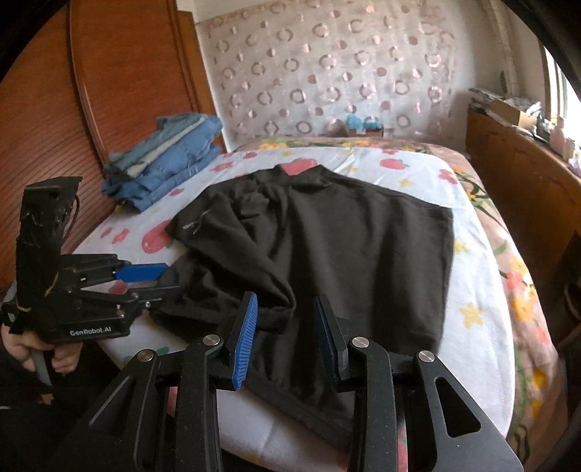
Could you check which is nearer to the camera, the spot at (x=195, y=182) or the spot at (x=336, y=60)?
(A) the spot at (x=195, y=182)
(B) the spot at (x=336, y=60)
(A)
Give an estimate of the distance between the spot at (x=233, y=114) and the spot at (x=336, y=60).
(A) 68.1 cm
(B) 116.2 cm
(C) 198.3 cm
(B)
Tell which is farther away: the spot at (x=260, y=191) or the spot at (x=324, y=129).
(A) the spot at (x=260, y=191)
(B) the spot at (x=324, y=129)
(B)
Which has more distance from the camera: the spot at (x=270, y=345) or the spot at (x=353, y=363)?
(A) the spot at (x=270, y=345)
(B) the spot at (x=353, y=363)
(A)
